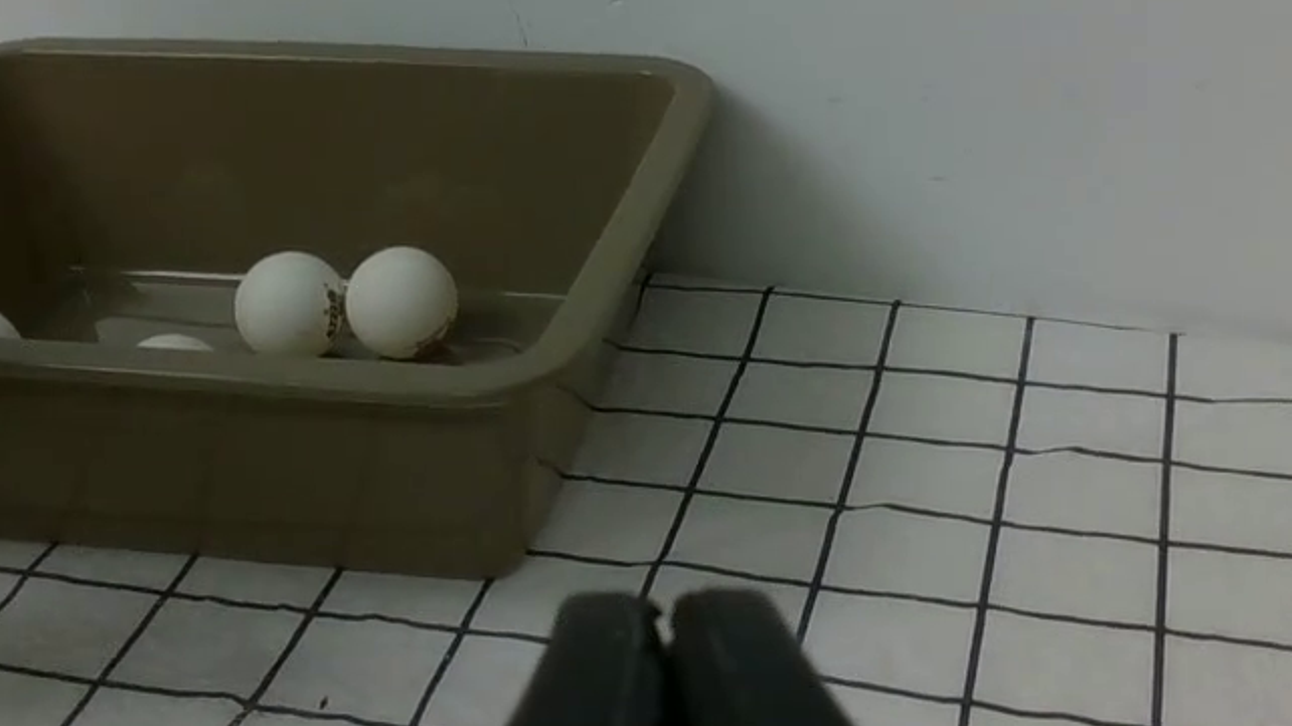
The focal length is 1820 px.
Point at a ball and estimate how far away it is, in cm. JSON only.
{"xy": [401, 296], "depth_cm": 63.7}
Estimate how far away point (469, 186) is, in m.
0.686
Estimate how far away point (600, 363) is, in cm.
61.0
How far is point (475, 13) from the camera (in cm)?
68.3
